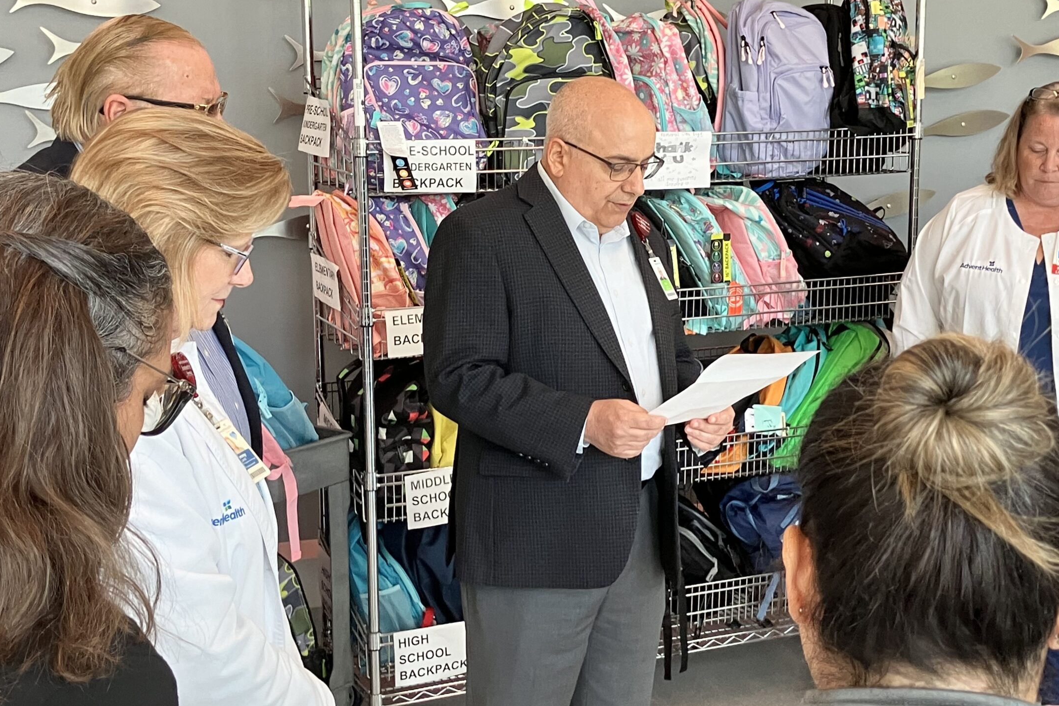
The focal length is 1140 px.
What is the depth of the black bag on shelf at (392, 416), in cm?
310.5
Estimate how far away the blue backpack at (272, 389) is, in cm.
278.5
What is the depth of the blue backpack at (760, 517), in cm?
350.8
